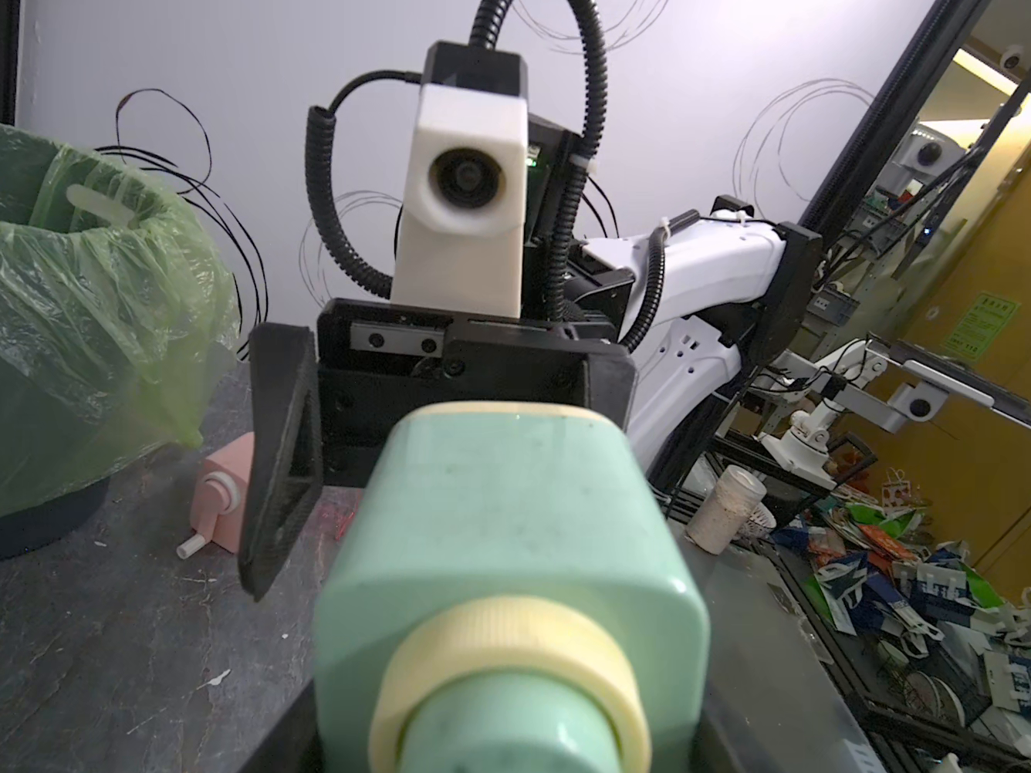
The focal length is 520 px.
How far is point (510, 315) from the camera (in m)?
0.203
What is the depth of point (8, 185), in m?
0.395
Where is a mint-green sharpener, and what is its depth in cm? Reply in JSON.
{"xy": [508, 631], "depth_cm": 5.8}
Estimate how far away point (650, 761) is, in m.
0.064
